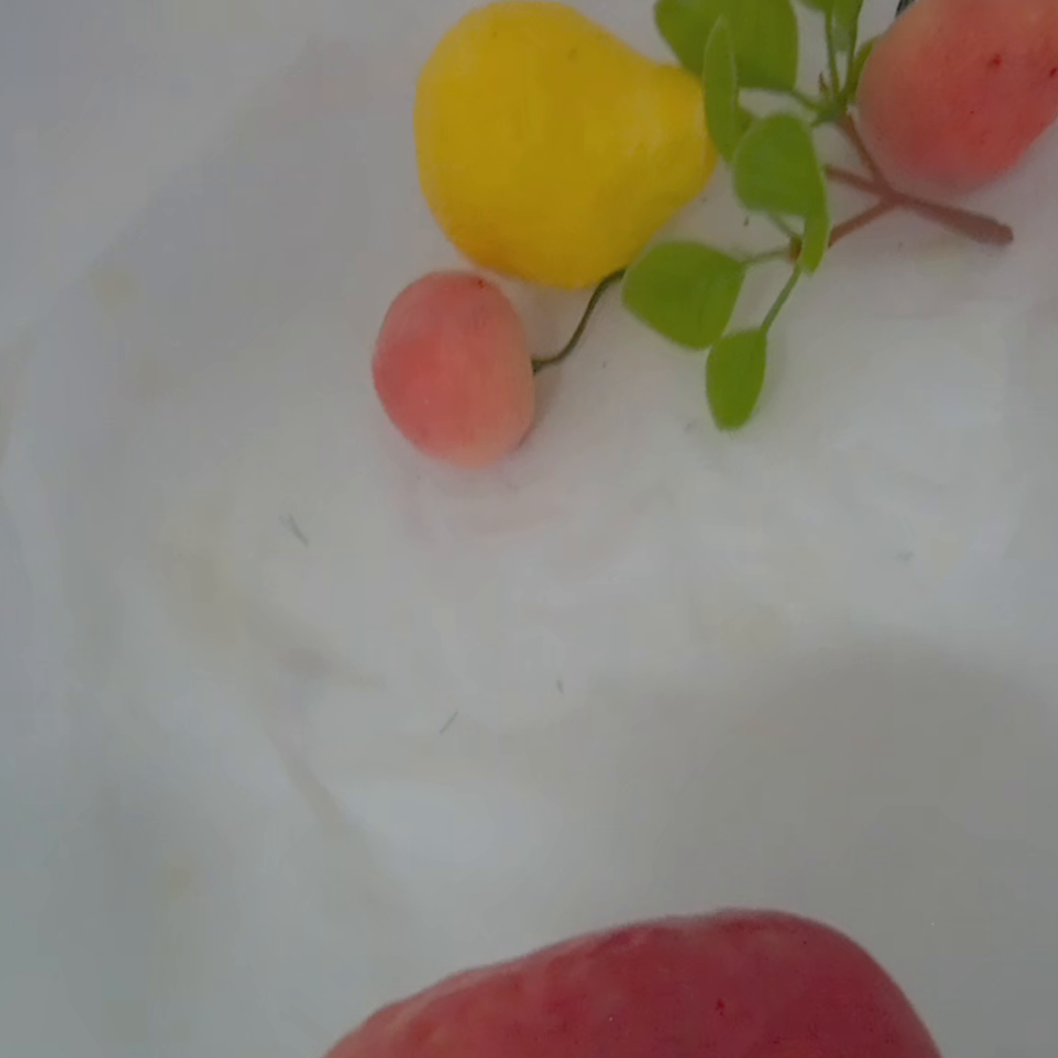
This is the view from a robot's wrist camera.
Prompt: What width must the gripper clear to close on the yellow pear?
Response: about 6.0 cm

